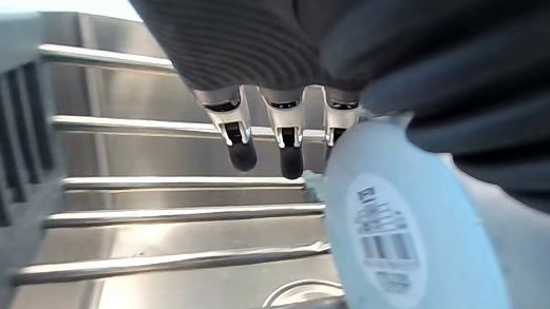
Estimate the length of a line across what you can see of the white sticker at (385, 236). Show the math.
Real size ≈ 3.9 cm
Endpoints: (365, 174), (409, 307)
Apparent size = √((409 − 365)² + (307 − 174)²) = 140 px
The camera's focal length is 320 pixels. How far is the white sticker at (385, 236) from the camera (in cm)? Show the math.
Depth = focal length × real size ÷ apparent size = 320 × 3.9 ÷ 140 = 8.9 cm
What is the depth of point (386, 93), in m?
0.072
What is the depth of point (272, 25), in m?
0.076
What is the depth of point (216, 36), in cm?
8.0
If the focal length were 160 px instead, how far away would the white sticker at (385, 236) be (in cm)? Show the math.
Depth = focal length × real size ÷ apparent size = 160 × 3.9 ÷ 140 = 4.5 cm
